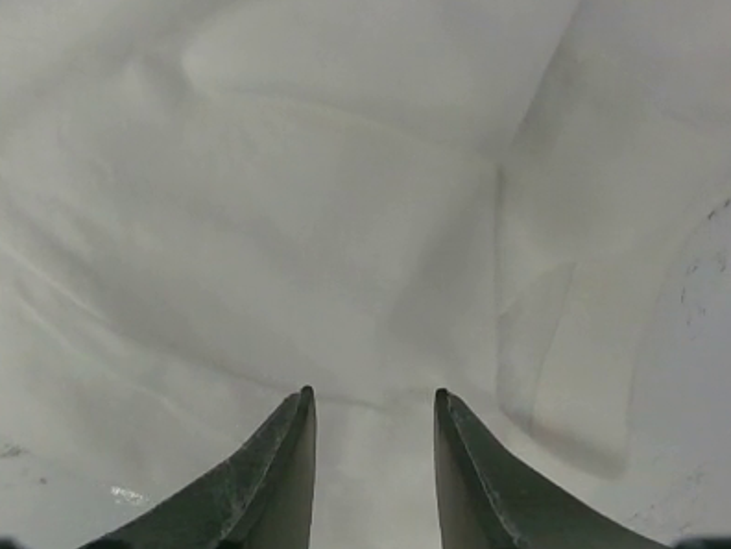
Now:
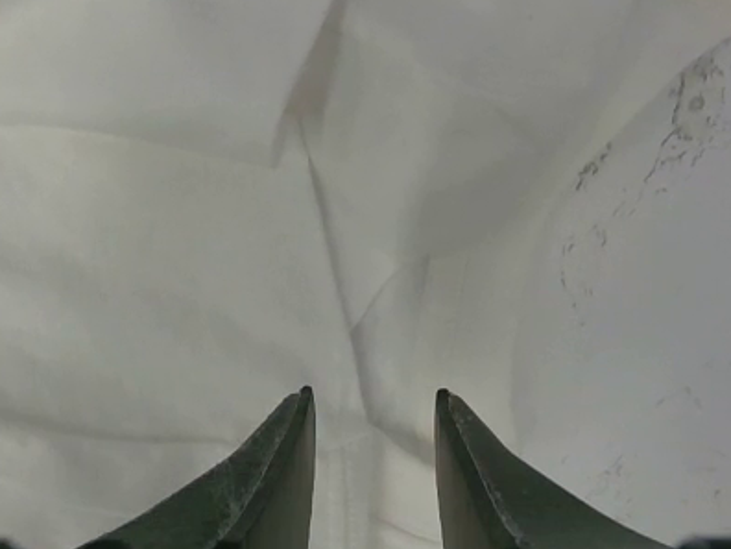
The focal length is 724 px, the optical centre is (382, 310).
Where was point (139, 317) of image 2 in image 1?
[318, 283]
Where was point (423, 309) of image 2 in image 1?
[564, 308]
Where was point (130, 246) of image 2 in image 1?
[323, 217]
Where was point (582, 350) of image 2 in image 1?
[690, 362]
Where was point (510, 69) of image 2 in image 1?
[675, 105]
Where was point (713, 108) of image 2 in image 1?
out of view
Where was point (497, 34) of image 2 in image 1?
[670, 73]
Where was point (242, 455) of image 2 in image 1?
on the gripper
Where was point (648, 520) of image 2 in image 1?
[719, 526]
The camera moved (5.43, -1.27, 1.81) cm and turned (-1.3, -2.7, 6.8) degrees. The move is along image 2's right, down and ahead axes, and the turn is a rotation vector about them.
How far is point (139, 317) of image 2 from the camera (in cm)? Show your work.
Match in image 1: (318, 283)
Lens distortion: small
With the camera's turn undone = (318, 283) rotated by (1.3, 2.7, -6.8) degrees = (348, 272)
Shift in x = 348 - 139 = 209 px
Pixels from centre = 348 - 382 = -34 px
Depth = (focal length * move right - pixels from centre * move ahead) / shift = (724 * 5.43 - (-34) * 1.81) / 209 = (3931.32 - (-61.54)) / 209 = 3992.86 / 209 = 19.1 cm
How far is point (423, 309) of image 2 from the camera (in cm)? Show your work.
Match in image 1: (564, 308)
Lens distortion: small
With the camera's turn undone = (564, 308) rotated by (1.3, 2.7, -6.8) degrees = (598, 268)
Shift in x = 598 - 423 = 175 px
Pixels from centre = 598 - 382 = 216 px
Depth = (focal length * move right - pixels from centre * move ahead) / shift = (724 * 5.43 - 216 * 1.81) / 175 = (3931.32 - 390.96) / 175 = 3540.36 / 175 = 20.2 cm
